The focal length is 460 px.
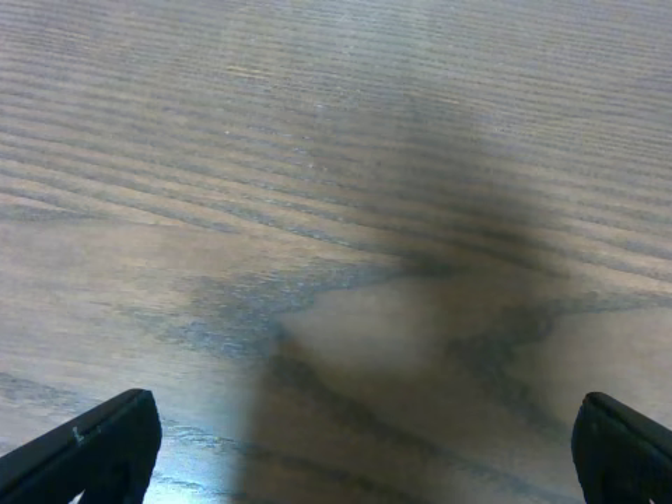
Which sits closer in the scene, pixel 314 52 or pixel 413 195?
pixel 413 195

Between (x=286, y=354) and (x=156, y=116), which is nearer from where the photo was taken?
(x=286, y=354)

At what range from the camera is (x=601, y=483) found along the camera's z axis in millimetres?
82

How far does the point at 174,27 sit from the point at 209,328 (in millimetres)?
146

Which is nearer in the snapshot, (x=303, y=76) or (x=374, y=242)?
(x=374, y=242)

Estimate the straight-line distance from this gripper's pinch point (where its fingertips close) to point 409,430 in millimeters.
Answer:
71

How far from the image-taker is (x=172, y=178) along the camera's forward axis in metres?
0.191

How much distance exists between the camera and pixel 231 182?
0.190 meters

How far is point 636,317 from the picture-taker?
0.168m

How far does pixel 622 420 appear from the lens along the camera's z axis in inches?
3.01

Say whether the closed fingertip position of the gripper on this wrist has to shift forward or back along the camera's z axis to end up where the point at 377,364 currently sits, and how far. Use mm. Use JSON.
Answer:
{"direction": "forward", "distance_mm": 69}

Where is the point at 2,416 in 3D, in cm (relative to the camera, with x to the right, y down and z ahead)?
(-11.4, 5.6, 16.0)

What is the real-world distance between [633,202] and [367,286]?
120mm

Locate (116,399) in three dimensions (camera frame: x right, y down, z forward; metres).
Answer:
(-0.041, 0.028, 0.087)

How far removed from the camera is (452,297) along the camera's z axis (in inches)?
6.79

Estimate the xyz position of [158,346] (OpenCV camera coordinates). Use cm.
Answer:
(-6.4, 3.4, 16.8)

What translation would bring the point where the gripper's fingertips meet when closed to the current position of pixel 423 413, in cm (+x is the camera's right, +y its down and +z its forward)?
(2.7, 2.3, 6.3)

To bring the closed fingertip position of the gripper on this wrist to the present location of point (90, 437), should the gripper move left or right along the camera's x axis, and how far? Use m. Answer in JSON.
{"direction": "left", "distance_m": 0.044}

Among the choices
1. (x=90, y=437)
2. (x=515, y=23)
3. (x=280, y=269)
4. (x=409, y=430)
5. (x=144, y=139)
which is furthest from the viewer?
(x=515, y=23)

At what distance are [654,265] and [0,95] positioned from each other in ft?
0.940

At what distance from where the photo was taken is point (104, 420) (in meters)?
0.080

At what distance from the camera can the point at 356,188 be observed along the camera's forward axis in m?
0.189

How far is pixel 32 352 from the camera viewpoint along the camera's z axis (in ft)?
0.550

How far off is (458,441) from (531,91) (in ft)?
0.512

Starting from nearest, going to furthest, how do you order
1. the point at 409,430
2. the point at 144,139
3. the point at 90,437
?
the point at 90,437, the point at 409,430, the point at 144,139

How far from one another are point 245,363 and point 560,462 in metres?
0.115
